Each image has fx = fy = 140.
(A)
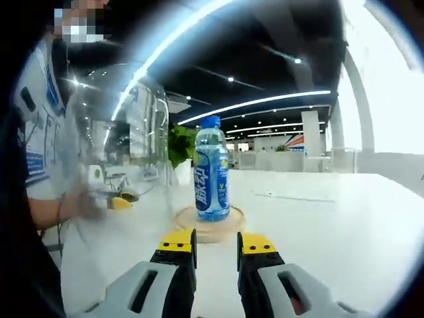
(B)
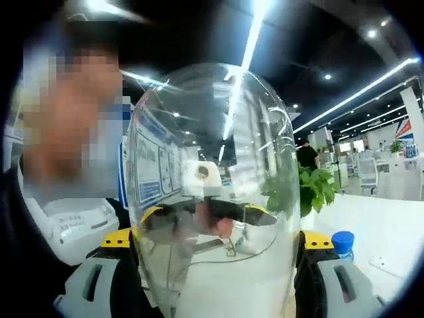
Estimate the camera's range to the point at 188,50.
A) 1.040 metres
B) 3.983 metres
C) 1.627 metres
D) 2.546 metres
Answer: C
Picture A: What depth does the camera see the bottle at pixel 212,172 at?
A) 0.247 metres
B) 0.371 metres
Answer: A
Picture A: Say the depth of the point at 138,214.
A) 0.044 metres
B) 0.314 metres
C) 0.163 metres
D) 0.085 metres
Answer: B
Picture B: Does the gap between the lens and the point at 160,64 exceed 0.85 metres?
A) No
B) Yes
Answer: B
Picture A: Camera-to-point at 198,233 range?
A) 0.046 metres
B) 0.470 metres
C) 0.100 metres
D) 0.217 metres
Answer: D
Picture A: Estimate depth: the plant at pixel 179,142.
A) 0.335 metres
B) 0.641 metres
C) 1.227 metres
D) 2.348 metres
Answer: B
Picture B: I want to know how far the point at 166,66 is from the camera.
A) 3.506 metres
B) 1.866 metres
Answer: B
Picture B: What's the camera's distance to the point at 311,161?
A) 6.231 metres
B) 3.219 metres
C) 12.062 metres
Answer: B
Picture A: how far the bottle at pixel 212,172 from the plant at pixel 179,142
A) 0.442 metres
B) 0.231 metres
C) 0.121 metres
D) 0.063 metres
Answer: A
